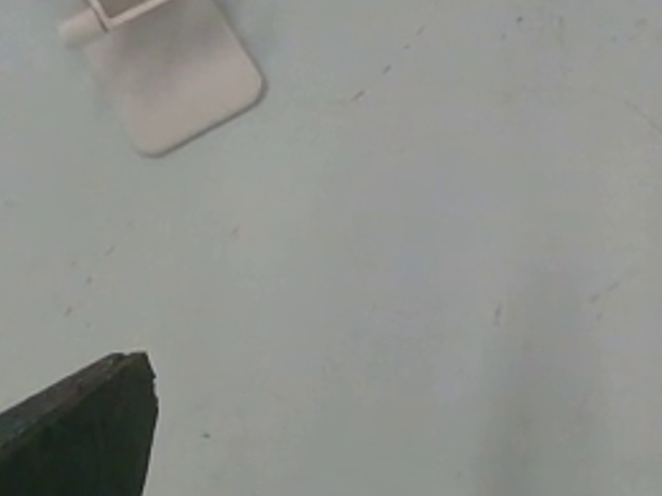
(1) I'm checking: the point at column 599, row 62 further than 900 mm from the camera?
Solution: no
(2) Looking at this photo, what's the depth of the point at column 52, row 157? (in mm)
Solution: Estimated at 473 mm.
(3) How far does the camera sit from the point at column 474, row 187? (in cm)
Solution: Its depth is about 42.1 cm.
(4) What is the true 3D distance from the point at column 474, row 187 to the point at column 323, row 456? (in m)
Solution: Looks like 0.128 m.
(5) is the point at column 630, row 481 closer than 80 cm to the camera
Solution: yes
